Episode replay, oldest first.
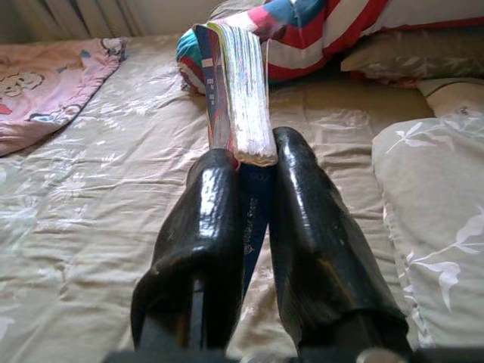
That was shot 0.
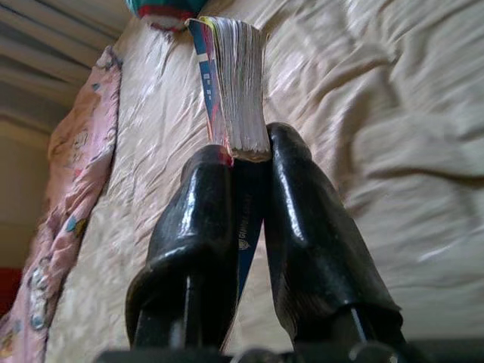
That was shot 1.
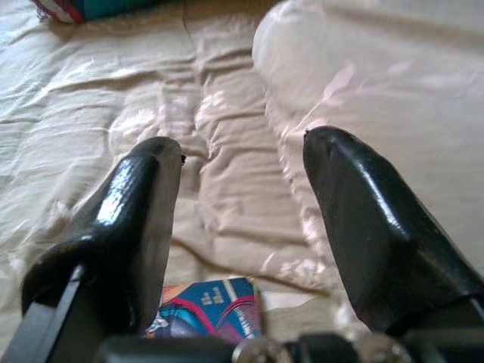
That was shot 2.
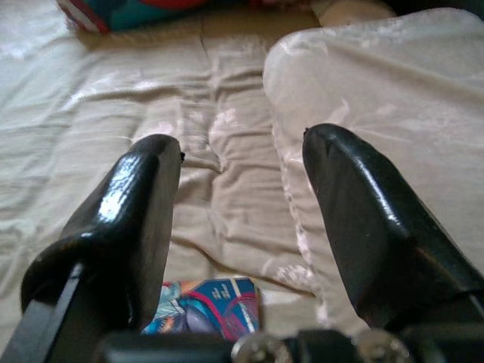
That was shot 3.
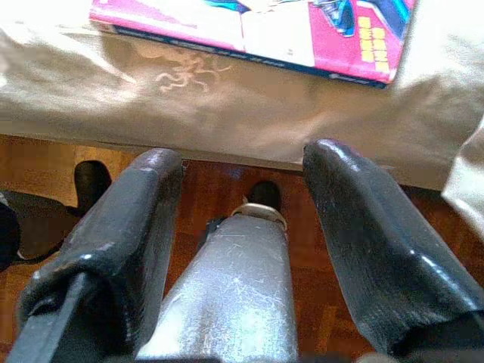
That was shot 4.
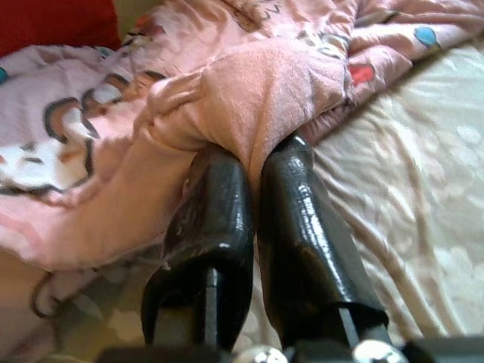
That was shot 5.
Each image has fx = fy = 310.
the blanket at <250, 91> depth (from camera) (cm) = 7.5
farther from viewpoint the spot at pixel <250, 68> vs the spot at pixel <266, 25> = spot at pixel <266, 25>
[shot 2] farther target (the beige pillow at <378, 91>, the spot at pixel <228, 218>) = spot at pixel <228, 218>
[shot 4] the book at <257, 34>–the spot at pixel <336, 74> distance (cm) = 6.1
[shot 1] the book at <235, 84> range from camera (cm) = 9.0
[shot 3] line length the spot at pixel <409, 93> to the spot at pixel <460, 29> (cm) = 19.0
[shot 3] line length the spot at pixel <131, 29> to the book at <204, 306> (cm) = 75.5
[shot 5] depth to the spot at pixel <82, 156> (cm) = 32.1
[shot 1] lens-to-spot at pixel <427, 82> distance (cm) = 28.5
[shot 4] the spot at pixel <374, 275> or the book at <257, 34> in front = spot at pixel <374, 275>
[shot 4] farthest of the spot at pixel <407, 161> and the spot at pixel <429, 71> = spot at pixel <407, 161>
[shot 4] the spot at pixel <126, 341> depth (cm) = 6.4
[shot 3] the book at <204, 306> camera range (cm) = 34.0
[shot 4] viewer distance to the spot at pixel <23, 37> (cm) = 23.3
